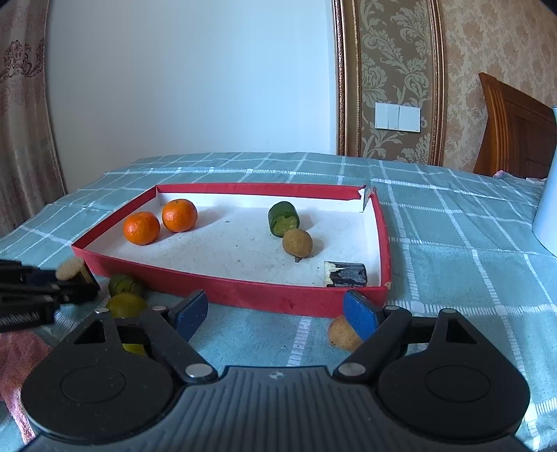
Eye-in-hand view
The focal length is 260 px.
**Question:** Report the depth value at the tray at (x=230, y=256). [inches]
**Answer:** 10 in

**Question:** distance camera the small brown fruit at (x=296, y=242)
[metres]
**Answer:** 0.24 m

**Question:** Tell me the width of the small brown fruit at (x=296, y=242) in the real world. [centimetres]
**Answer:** 3 cm

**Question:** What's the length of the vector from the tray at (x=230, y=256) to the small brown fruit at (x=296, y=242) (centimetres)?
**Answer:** 7 cm

